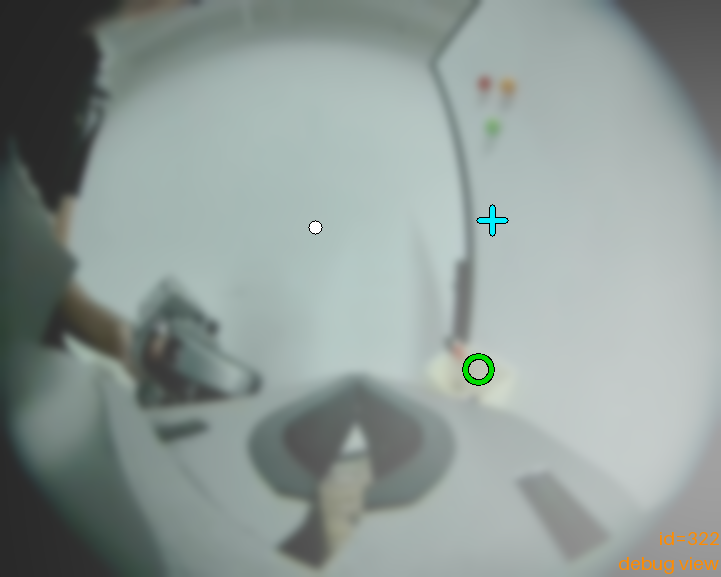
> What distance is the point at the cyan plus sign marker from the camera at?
229mm
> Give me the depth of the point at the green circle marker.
258mm
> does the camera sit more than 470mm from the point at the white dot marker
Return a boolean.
true
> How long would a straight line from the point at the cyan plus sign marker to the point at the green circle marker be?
262mm
